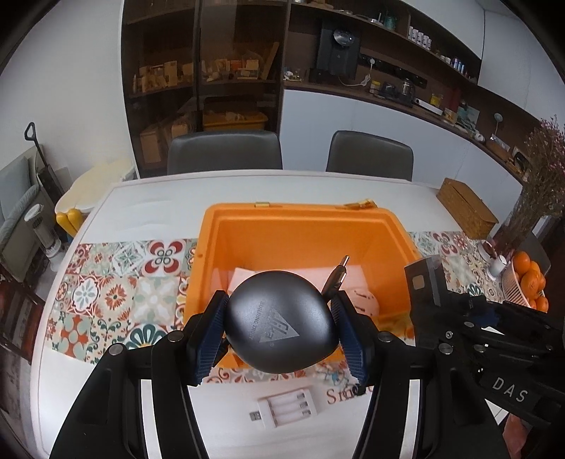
Tell me the distance from the viewpoint to the spot at pixel (257, 257).
A. 762 mm
B. 3413 mm
C. 1613 mm
D. 360 mm
Answer:
D. 360 mm
Tell which is farther away: the spot at pixel (193, 189) or the spot at pixel (198, 71).
A. the spot at pixel (198, 71)
B. the spot at pixel (193, 189)
Answer:
A. the spot at pixel (198, 71)
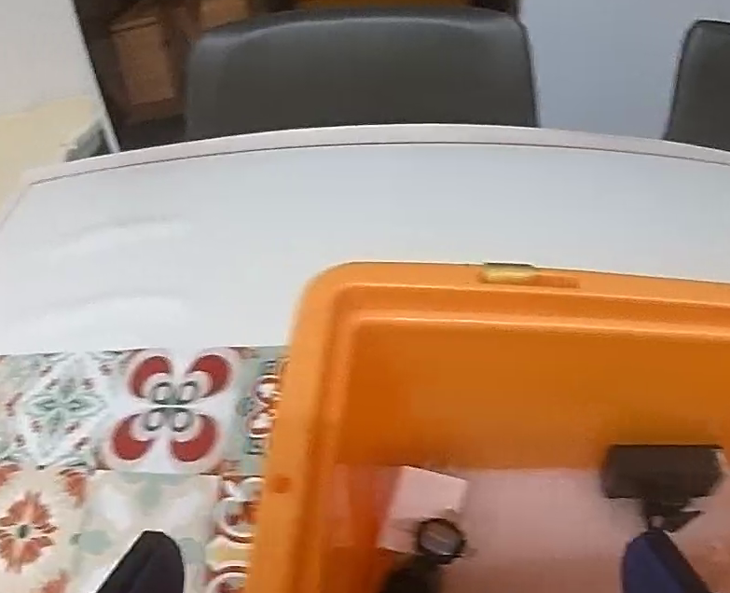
Tell me the distance from the viewpoint to the spot at pixel (203, 159).
A. 1086 mm
B. 584 mm
Answer:
B. 584 mm
Tell which is farther away: the spot at pixel (212, 137) or the spot at pixel (361, 441).
A. the spot at pixel (212, 137)
B. the spot at pixel (361, 441)
Answer:
A. the spot at pixel (212, 137)
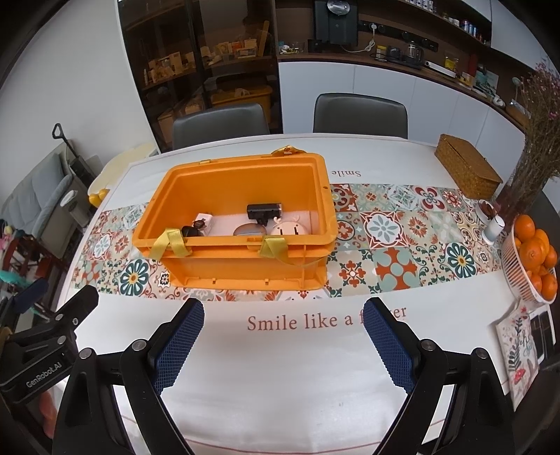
Tell me the distance from the viewpoint to the spot at pixel (376, 165).
A. 953 mm
B. 570 mm
Answer:
B. 570 mm
Tell which is farther away: the spot at pixel (157, 345) or the spot at pixel (147, 194).
A. the spot at pixel (157, 345)
B. the spot at pixel (147, 194)
Answer:
B. the spot at pixel (147, 194)
